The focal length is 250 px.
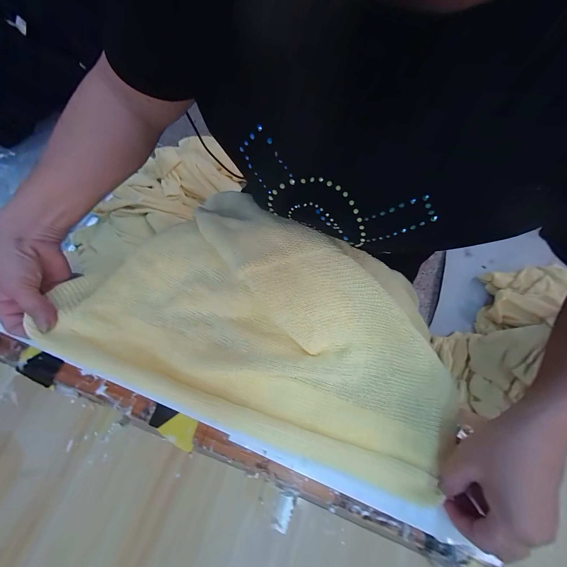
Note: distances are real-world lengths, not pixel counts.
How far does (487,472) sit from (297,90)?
467 mm

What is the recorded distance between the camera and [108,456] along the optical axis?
28.7cm

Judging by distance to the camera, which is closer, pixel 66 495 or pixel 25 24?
pixel 66 495

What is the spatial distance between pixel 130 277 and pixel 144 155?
0.160 m

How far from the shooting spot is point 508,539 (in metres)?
0.185

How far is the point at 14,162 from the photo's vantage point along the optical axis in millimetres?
1459

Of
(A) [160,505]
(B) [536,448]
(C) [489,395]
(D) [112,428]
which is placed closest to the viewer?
(B) [536,448]

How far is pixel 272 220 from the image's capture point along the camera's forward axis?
286 millimetres

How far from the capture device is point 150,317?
0.323 metres

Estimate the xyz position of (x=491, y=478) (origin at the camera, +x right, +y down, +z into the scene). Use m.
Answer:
(0.168, 0.158, 0.204)

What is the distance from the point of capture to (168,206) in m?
1.013

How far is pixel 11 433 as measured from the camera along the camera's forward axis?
0.978ft

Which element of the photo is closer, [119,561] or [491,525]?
[491,525]

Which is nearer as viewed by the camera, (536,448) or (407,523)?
(536,448)

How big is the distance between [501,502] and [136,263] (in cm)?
43.2

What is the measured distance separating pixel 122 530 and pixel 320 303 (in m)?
0.315

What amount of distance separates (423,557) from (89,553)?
13.13 inches

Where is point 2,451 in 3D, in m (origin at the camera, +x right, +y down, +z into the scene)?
(-0.325, 0.195, 0.293)

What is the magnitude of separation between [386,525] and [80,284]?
43.4 cm

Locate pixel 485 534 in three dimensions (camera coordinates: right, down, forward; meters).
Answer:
(0.162, 0.201, 0.202)

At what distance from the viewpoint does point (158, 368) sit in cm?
29.5

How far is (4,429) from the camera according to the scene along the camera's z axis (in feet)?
0.983

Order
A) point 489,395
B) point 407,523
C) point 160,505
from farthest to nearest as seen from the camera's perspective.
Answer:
1. point 489,395
2. point 160,505
3. point 407,523
